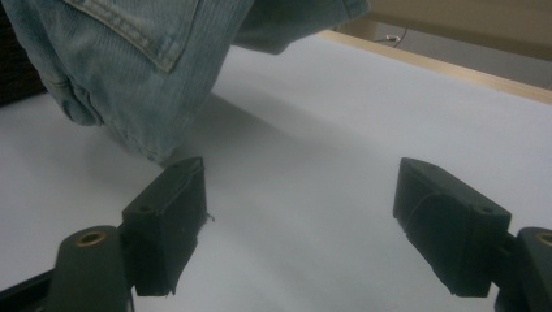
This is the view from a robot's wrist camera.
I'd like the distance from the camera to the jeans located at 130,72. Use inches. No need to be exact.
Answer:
Approximately 7 in
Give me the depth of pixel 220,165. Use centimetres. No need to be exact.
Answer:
Approximately 25 cm
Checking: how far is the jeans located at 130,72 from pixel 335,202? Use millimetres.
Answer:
Approximately 171 mm
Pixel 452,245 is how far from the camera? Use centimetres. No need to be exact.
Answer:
Approximately 7 cm
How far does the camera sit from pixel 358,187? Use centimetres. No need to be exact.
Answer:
Approximately 24 cm
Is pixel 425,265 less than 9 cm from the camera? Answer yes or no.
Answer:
No
